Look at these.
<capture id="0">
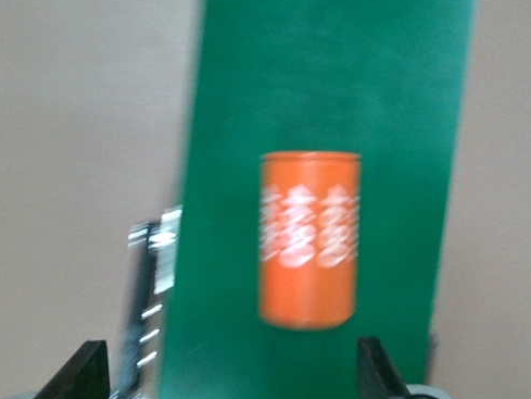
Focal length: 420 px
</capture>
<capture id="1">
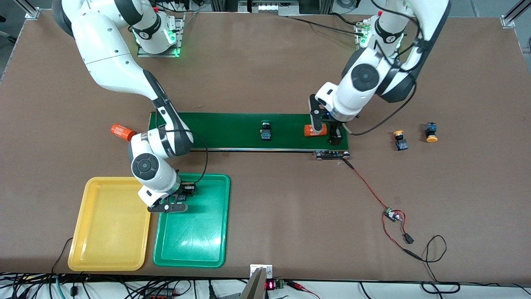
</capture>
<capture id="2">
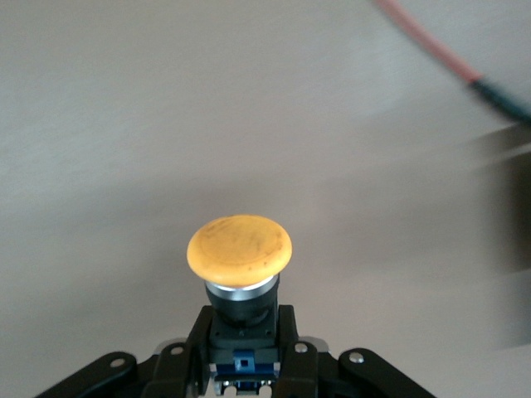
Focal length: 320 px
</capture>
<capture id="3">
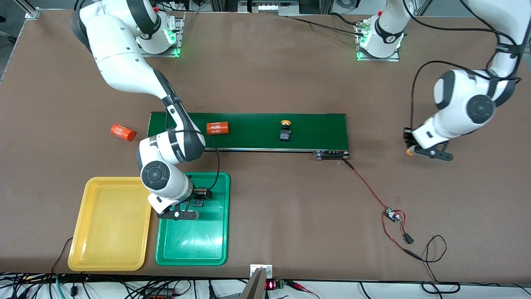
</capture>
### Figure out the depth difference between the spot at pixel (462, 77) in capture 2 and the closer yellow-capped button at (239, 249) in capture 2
About 10.4 centimeters

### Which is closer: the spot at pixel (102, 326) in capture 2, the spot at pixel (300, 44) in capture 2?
The spot at pixel (300, 44) in capture 2

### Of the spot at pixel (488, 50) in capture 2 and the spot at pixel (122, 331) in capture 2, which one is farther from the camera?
The spot at pixel (122, 331) in capture 2

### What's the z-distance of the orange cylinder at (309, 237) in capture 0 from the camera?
About 21.6 centimeters

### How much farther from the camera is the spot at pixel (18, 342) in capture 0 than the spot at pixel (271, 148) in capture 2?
6.6 centimeters

